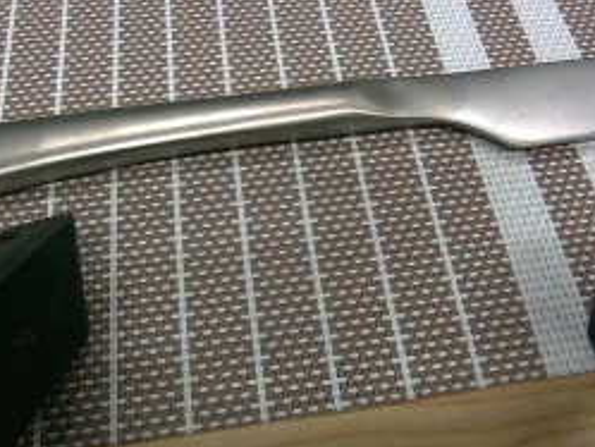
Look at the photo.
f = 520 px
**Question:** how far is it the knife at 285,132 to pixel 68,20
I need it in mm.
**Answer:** 64 mm

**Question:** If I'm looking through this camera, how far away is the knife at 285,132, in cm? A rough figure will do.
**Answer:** 11 cm

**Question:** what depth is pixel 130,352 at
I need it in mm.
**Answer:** 92 mm

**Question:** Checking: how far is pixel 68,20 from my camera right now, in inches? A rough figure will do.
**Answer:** 5 in

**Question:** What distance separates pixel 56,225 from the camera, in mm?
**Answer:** 76 mm

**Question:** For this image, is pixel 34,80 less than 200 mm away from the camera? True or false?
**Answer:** true

